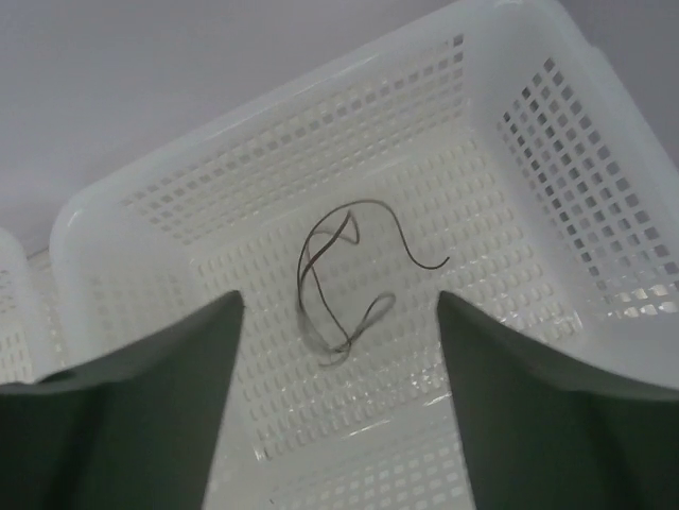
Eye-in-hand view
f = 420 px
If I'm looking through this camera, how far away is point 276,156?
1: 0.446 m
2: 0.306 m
2
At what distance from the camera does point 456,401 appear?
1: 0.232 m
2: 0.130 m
2
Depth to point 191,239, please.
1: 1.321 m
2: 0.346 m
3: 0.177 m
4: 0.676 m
2
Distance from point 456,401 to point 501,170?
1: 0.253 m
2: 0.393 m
1
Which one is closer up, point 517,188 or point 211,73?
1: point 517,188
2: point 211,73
2
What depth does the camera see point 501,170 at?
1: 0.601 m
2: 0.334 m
2
